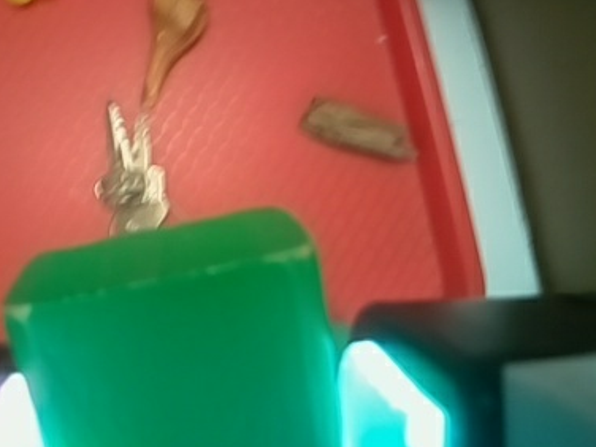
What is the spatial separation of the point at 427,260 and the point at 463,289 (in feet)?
0.08

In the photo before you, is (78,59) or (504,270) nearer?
(78,59)

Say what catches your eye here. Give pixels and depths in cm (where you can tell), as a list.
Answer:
- brown shell [175, 10]: 26.7 cm
- green block [168, 393]
- keys [132, 175]: 28.2 cm

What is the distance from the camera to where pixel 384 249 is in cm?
31.8

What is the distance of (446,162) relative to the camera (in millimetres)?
309

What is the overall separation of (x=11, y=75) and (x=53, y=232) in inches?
3.68

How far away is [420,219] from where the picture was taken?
32.2 centimetres

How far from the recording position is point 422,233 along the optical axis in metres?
0.32

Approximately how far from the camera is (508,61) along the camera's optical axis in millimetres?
325

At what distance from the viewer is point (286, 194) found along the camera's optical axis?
305mm

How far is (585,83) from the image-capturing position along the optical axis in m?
0.28

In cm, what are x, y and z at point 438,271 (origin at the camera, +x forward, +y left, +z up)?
(32.5, -8.2, -2.8)

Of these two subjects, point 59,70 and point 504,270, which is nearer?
point 59,70

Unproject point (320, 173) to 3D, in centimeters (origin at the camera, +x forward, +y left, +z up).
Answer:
(30.9, -1.4, 2.9)

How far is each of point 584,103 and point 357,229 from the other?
0.438ft

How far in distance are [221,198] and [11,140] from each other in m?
0.12

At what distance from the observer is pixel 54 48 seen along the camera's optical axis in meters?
0.27
